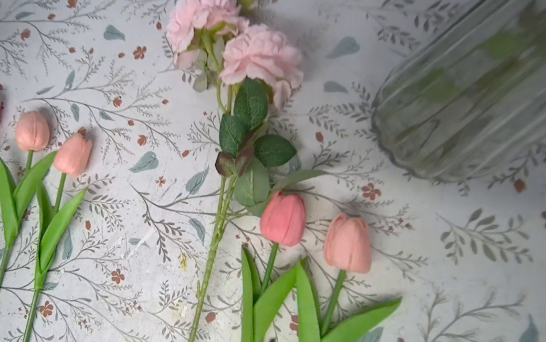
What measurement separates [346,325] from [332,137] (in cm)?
15.6

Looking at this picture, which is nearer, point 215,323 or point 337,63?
point 215,323

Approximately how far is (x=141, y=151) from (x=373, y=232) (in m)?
0.237

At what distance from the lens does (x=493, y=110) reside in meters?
0.215

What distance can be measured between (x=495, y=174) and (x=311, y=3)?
0.727 ft

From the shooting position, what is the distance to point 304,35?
0.357 meters

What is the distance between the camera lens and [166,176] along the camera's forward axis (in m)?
0.323

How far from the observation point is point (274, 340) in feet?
0.957

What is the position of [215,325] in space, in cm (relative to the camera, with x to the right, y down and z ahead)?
(-5.5, 13.4, 29.2)

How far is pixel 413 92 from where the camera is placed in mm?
262

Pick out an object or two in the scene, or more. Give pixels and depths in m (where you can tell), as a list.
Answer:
- pink carnation spray [237,42]: 0.292 m
- glass vase [485,79]

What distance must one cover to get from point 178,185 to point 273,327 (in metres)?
0.154

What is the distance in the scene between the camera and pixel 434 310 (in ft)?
0.985

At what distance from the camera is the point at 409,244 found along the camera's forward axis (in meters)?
0.312

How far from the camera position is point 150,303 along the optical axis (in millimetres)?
293

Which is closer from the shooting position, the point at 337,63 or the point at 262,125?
the point at 262,125

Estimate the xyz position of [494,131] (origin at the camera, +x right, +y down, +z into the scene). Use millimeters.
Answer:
(120, -20, 225)

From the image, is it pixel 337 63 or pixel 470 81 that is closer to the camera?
pixel 470 81
